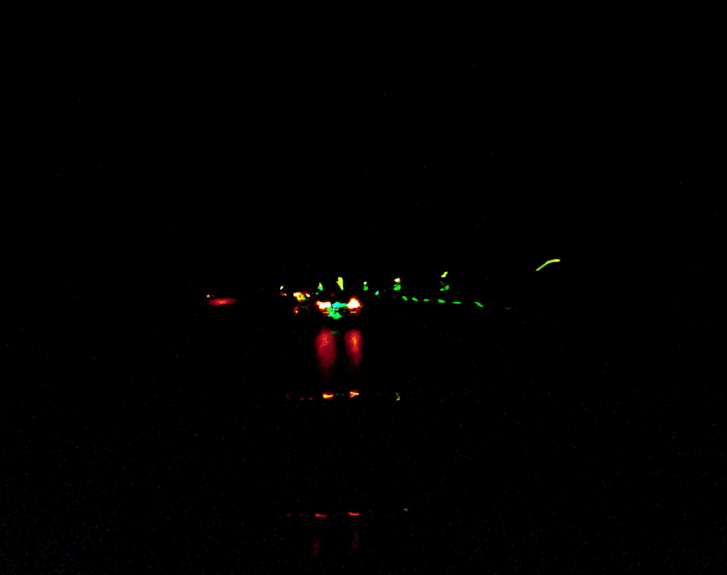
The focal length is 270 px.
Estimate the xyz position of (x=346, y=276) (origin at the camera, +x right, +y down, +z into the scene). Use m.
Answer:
(-3.19, -1.28, 39.34)

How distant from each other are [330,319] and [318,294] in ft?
118

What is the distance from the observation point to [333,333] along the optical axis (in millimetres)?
10660

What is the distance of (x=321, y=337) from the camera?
9544 mm

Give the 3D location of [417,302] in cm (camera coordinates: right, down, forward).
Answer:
(355, 117, 1978)

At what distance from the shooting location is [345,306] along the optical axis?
11.1m

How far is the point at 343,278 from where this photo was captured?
1550 inches

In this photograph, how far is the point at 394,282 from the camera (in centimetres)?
2470

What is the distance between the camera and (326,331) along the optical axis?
1078 centimetres

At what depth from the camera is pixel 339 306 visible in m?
11.1

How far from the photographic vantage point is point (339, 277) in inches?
1549

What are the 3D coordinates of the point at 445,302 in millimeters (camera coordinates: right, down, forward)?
(4581, 1001, 16225)

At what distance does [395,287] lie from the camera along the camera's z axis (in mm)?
24705

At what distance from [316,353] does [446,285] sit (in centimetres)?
1180

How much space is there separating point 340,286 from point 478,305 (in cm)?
2824
